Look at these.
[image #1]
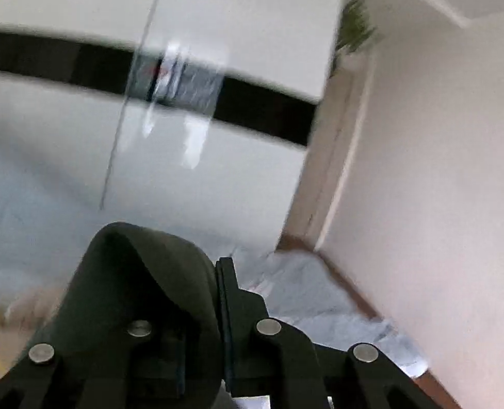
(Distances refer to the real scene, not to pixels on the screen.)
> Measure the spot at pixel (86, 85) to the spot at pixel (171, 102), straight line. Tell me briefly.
Roughly 1.5 ft.
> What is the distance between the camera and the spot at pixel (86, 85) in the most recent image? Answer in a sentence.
The camera is 4.6 ft from the spot at pixel (86, 85) in the most recent image.
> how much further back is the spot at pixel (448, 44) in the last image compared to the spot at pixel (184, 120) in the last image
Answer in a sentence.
I'd say 1.2 ft.
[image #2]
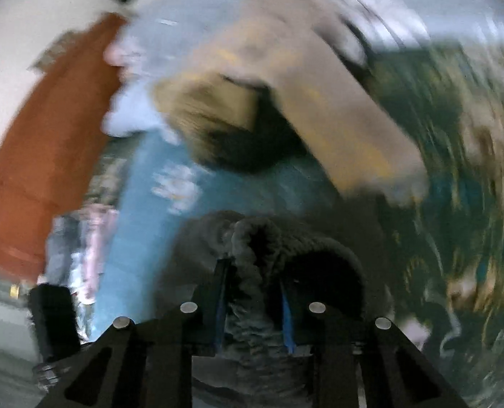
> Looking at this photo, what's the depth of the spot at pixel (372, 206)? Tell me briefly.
About 0.7 ft.
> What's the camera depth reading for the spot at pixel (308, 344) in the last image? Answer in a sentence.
I'd estimate 0.2 ft.
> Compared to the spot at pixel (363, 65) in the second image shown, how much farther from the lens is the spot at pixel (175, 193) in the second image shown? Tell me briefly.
Estimated 0.6 ft.
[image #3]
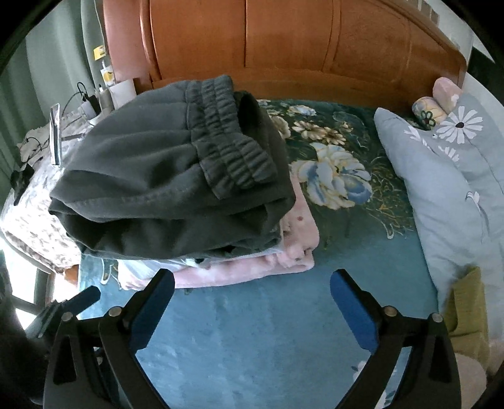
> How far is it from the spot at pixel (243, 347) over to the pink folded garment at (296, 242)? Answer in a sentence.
My estimate is 0.5 ft.
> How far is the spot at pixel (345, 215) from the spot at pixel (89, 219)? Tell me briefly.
approx 1.2 ft
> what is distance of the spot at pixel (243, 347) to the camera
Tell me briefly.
Maybe 0.7 ft.
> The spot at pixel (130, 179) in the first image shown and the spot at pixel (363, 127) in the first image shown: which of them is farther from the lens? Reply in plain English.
The spot at pixel (363, 127) in the first image shown, by depth.
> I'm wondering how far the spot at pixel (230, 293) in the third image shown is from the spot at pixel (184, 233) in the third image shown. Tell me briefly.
Best guess: 0.5 ft.
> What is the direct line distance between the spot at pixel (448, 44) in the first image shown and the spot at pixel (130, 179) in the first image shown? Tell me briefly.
roughly 8.4 ft
